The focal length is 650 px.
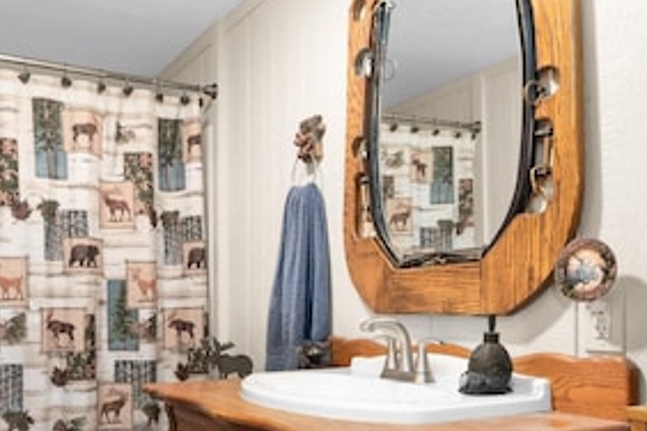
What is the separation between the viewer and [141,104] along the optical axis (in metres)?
2.77

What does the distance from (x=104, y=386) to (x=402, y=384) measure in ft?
4.82

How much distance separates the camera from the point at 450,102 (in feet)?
5.66

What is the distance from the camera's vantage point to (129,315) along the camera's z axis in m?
2.62

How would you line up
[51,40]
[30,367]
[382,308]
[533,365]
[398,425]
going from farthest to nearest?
[51,40], [30,367], [382,308], [533,365], [398,425]

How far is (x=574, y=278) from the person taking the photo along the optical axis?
1311 mm

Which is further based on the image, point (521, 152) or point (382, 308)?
point (382, 308)

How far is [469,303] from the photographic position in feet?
5.27

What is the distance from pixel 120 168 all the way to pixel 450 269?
1.61m

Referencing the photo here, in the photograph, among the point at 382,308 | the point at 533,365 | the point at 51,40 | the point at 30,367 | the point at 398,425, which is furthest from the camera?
the point at 51,40

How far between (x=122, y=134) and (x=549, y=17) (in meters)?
1.80

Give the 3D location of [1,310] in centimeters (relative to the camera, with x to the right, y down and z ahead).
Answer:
(-124, 36, 232)

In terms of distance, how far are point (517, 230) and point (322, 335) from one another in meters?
0.74

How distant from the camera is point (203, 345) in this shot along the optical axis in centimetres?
266

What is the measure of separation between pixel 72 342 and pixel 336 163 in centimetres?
128

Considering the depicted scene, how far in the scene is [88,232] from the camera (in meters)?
2.58

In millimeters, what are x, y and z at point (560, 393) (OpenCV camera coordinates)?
(476, 369, 1351)

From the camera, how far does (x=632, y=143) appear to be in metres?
1.37

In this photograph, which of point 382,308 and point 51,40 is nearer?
point 382,308

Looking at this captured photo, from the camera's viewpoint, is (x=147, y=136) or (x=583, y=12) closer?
(x=583, y=12)

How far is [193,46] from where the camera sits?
3.13 meters

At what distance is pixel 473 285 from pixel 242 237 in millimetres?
1264

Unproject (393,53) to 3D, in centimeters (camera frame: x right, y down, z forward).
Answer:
(18, -43, 192)
